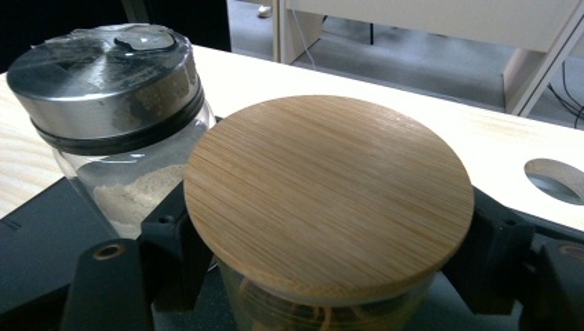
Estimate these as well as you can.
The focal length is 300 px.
Operator: I'm wondering whether the bamboo lid is less wide than 4.2 cm.
1. No
2. Yes
Robot: 1
Operator: Estimate depth: the bamboo lid.
1. 9.9 cm
2. 5.9 cm
Robot: 2
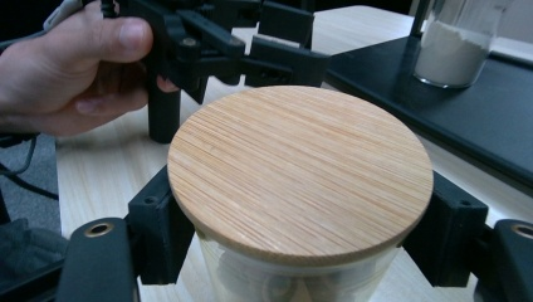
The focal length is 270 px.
Operator: I'm wondering whether the lid is less wide than 4 cm.
1. Yes
2. No
Robot: 2
Operator: Estimate depth: the lid.
1. 3.0 cm
2. 1.4 cm
3. 0.7 cm
4. 6.1 cm
Robot: 4
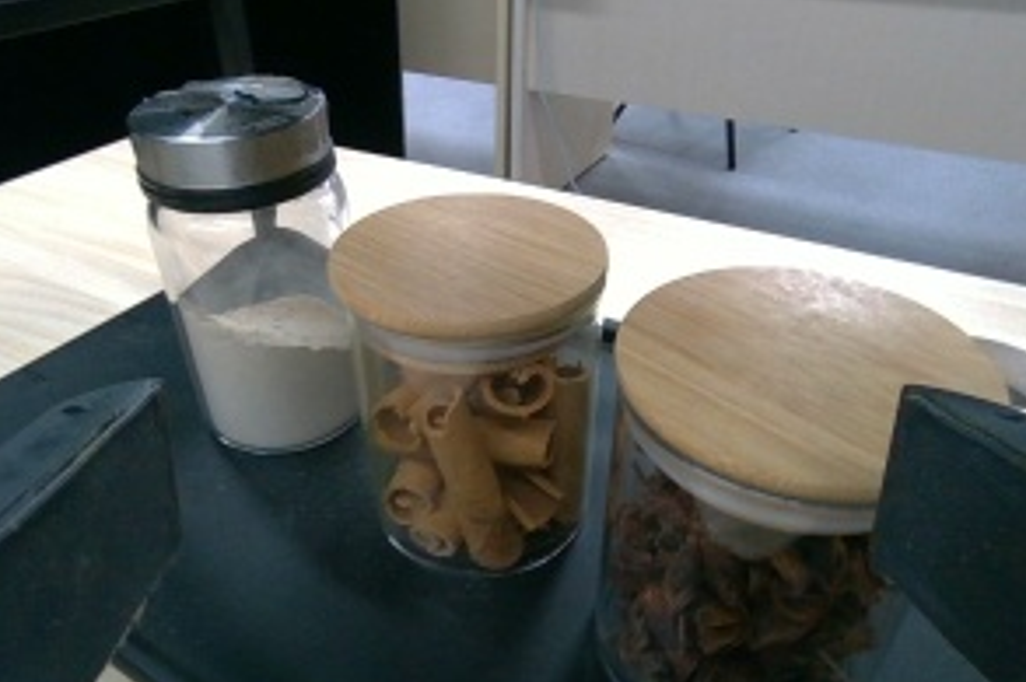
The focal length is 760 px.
Operator: I'm wondering whether one of the jars is less wide than 9 cm.
1. No
2. Yes
Robot: 2
Operator: Estimate depth: the jars.
1. 10.6 cm
2. 44.2 cm
3. 27.4 cm
4. 17.0 cm
Robot: 4
